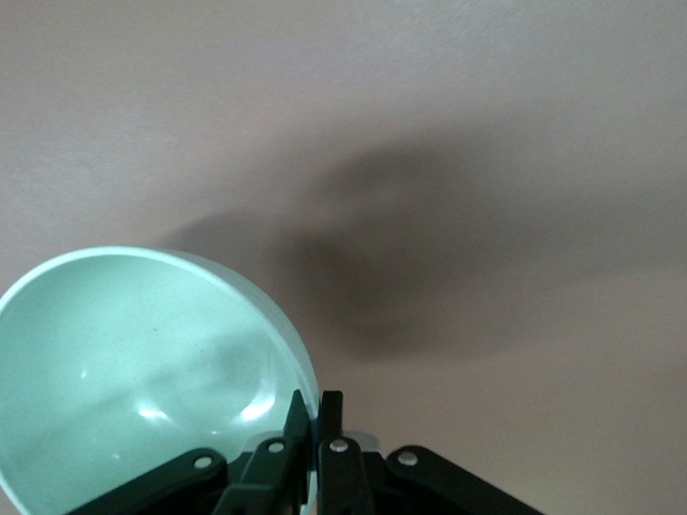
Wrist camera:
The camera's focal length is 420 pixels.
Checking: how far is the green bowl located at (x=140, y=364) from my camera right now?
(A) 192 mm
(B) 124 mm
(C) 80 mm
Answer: (A)
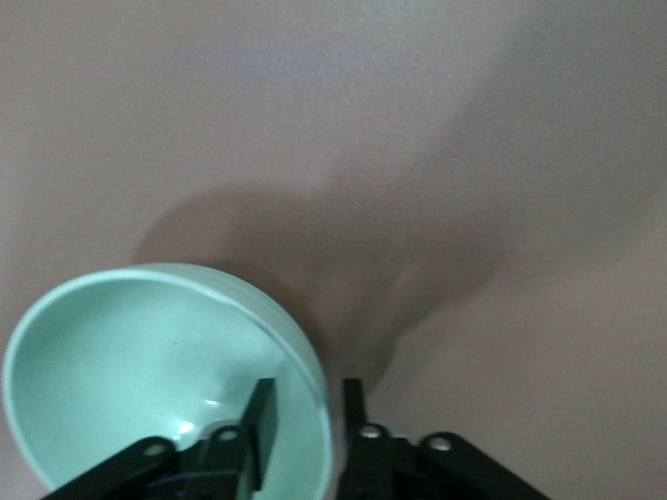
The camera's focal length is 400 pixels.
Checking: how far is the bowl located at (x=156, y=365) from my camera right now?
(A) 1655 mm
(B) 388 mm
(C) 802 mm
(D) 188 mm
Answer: (D)
